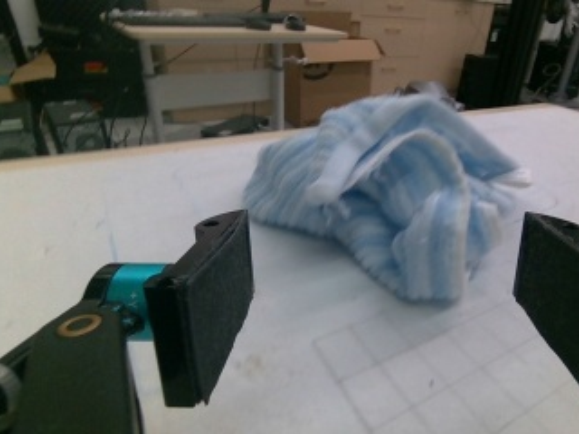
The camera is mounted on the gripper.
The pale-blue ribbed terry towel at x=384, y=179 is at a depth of 21.3 centimeters.
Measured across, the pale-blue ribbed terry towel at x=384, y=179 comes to 13.2 centimeters.
